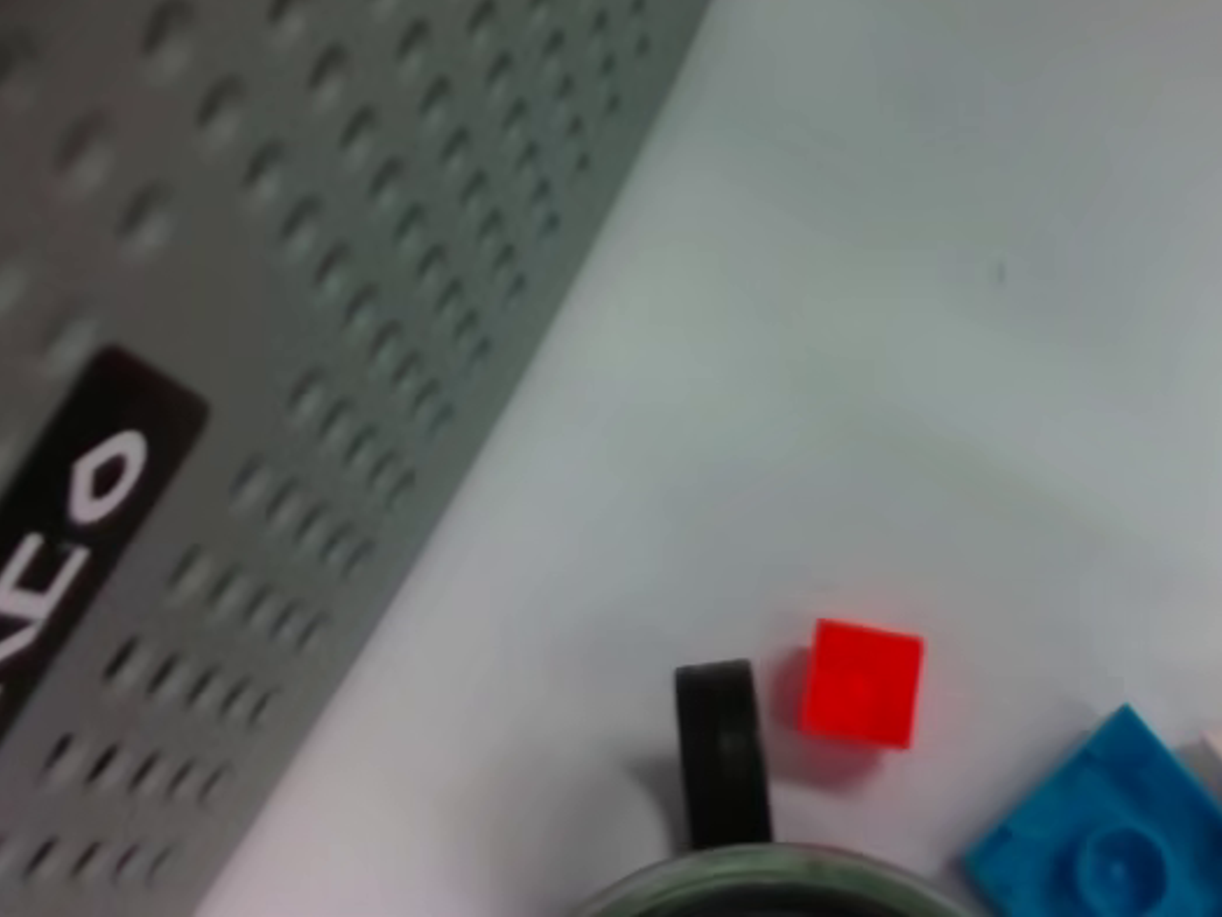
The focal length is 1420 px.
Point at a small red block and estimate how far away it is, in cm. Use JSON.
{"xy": [866, 670], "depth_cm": 20.0}
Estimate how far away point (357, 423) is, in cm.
16.1
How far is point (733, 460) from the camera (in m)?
0.22
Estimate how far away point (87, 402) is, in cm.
11.1
